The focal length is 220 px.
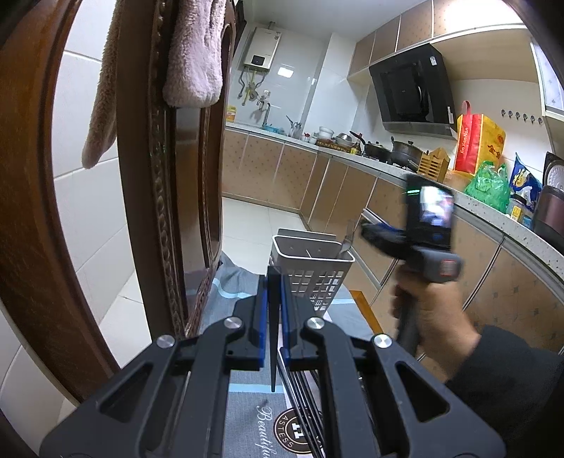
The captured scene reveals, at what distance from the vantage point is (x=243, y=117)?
2443mm

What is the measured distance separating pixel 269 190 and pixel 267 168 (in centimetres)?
24.4

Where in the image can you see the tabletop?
(247, 416)

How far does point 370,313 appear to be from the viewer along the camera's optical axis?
47.4cm

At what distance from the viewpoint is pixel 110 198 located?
0.615 metres

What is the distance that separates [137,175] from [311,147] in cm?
222.7

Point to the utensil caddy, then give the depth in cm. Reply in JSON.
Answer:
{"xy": [310, 268], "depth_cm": 35.0}

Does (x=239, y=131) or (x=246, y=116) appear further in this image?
(x=246, y=116)

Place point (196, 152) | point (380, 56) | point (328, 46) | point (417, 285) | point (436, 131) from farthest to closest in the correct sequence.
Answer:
point (328, 46), point (380, 56), point (436, 131), point (196, 152), point (417, 285)

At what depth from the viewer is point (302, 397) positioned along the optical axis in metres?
0.249

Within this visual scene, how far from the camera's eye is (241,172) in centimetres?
224.3

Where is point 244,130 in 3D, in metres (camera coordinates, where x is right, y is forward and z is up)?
(-0.286, 2.054, 0.998)

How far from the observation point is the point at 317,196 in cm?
197.5

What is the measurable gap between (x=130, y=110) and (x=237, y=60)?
285.3 centimetres

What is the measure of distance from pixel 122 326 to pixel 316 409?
0.827 metres

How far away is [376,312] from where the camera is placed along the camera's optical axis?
879 millimetres

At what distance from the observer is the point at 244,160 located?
2189 millimetres

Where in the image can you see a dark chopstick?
(274, 338)

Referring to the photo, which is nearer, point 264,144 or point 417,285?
point 417,285

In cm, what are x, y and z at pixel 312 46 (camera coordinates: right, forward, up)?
(51.9, 204.3, 234.2)
